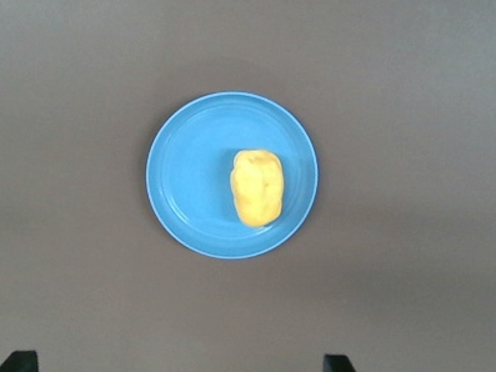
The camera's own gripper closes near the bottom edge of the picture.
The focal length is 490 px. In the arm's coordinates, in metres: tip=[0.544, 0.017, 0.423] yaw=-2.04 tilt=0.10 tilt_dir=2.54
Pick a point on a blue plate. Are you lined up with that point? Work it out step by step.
Blue plate: pixel (195, 146)
Going straight down, the gripper lands at: (208, 162)
Gap right in the picture ≈ -0.016 m
Gap up in the picture ≈ 0.020 m
Picture right, in the arm's axes = (cos(yaw), sin(yaw)) = (cos(-2.04), sin(-2.04)) = (-0.452, -0.892)
Picture up, in the arm's axes = (-sin(yaw), cos(yaw)) = (0.892, -0.452)
Move = gap right · picture right + gap up · picture up = -0.016 · (-0.452, -0.892) + 0.020 · (0.892, -0.452) = (0.025, 0.005) m
Target = tip + move = (0.544, 0.017) + (0.025, 0.005) = (0.569, 0.022) m
Length of the move = √(0.025² + 0.005²) = 0.025 m
Lined up (within 0.02 m)? 0.025 ≥ 0.02, so no
